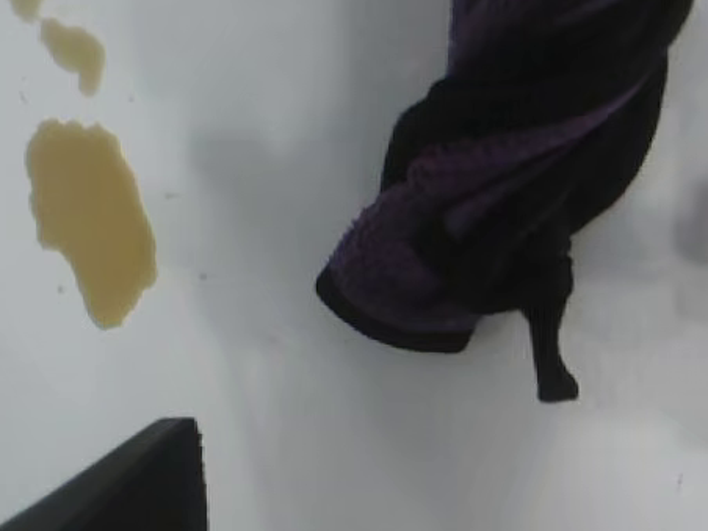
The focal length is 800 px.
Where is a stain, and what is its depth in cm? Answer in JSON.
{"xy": [86, 198], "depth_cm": 24.7}
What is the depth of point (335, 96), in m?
0.20
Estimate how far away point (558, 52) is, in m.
0.14
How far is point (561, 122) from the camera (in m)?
0.14
